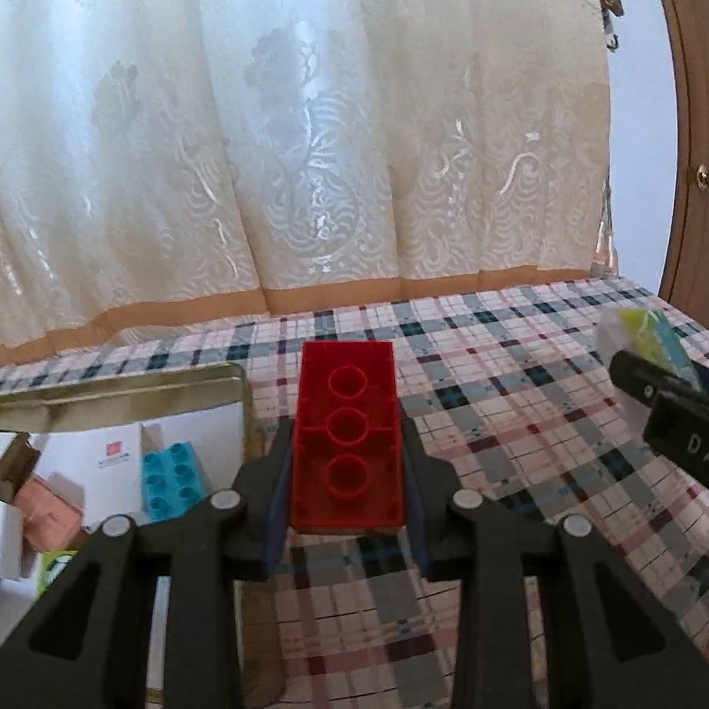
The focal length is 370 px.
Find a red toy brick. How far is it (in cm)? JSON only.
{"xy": [348, 438], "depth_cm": 10.9}
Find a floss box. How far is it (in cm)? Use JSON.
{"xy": [653, 336], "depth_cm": 14.9}
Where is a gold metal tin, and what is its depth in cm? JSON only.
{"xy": [128, 396], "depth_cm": 23.2}
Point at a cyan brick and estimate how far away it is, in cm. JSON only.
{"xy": [173, 477], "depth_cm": 15.8}
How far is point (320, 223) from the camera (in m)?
0.352
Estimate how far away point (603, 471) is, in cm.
18.5
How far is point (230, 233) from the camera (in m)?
0.338
